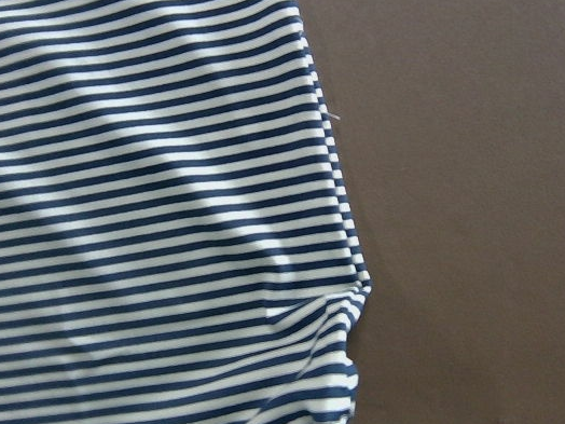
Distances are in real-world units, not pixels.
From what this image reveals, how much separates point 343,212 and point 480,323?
63 millimetres

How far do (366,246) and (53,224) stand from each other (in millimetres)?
121

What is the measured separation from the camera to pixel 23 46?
19.8 centimetres

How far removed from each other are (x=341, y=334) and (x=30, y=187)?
13.2 centimetres

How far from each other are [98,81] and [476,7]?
147 millimetres

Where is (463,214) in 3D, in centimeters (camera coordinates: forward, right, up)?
(18.0, 6.5, -0.1)

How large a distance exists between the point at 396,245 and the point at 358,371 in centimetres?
4.8

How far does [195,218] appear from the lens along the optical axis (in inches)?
7.37

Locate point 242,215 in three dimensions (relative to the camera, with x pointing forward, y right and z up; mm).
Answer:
(185, -15, -1)

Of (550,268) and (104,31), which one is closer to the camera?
(550,268)

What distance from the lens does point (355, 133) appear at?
0.185 meters

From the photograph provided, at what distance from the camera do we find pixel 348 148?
18.5cm

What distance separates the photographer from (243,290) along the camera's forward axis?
185 mm

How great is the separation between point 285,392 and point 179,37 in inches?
5.32

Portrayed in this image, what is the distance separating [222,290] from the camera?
0.186 metres

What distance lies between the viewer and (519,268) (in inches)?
7.02

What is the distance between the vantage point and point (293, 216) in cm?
18.5

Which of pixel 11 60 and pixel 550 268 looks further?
pixel 11 60

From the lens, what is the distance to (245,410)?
17.5 cm

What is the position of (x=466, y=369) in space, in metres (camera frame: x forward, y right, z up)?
(0.180, 0.065, -0.056)
